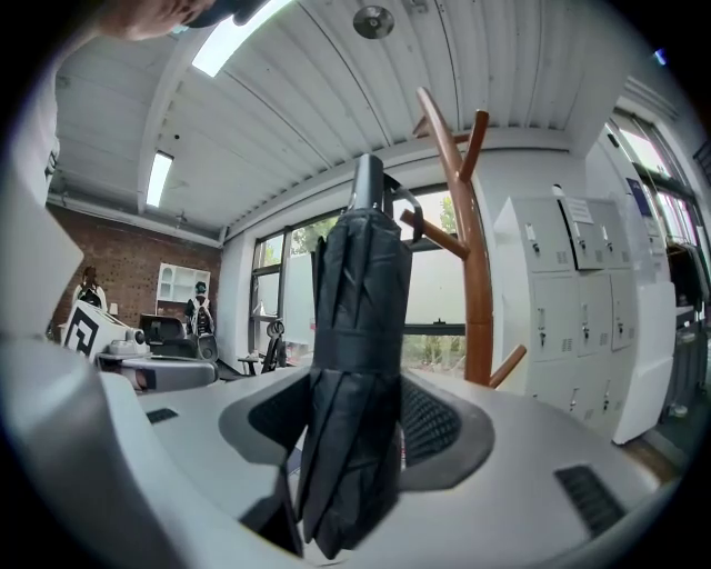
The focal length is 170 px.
**Question:** Is the camera closer to the spot at x=280, y=306 than to the spot at x=297, y=132? Reply YES or NO.
**Answer:** NO.

**Question:** camera to the spot at x=277, y=148 distance pls
**Answer:** ~1.44 meters.

**Question:** Seen from the camera, which is farther off, the spot at x=287, y=309 or the spot at x=234, y=247?
**Answer:** The spot at x=234, y=247.

**Question:** Measure the spot at x=287, y=309 to the spot at x=280, y=306, straight line.
**Answer:** ~0.15 meters.

**Question:** What is the distance between the spot at x=277, y=148 and the spot at x=234, y=247, measured point to point?
**Answer:** ~2.32 meters.

